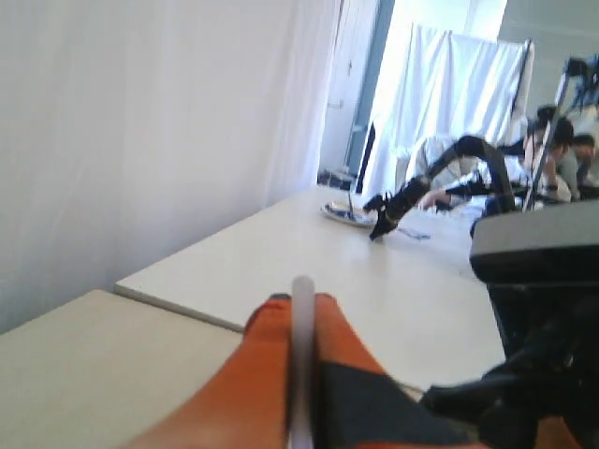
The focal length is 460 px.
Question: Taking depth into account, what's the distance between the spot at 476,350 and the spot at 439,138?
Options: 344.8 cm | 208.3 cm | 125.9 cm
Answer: 208.3 cm

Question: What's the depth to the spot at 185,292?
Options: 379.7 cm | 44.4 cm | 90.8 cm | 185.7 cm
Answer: 90.8 cm

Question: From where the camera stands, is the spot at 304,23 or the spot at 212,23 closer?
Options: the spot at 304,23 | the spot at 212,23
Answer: the spot at 212,23

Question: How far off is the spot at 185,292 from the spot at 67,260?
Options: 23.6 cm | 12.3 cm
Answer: 23.6 cm

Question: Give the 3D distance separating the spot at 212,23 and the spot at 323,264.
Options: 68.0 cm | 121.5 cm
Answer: 68.0 cm

